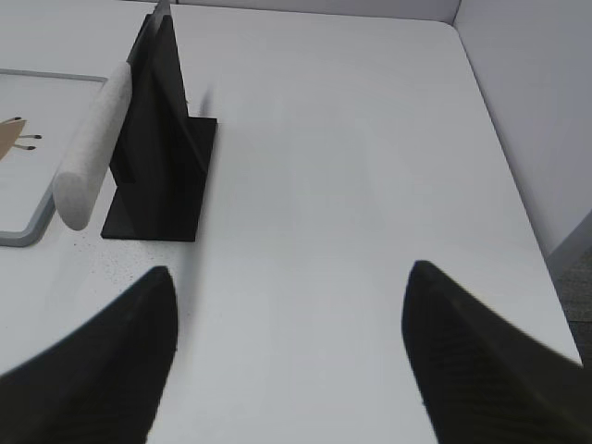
the spot at pixel (4, 150)/the spot at pixel (217, 310) farther from lens	The spot at pixel (4, 150)
the stand at (163, 177) depth (from camera)	15.3 inches
nearer the camera, the spot at pixel (413, 259) or the spot at pixel (42, 351)	The spot at pixel (42, 351)
estimated 3D distance, the spot at pixel (413, 259) to the stand at (163, 177)	9.0 inches
distance from camera to the spot at pixel (367, 300)	14.6 inches
nearest pick (the spot at pixel (214, 365), the spot at pixel (224, 246))	The spot at pixel (214, 365)
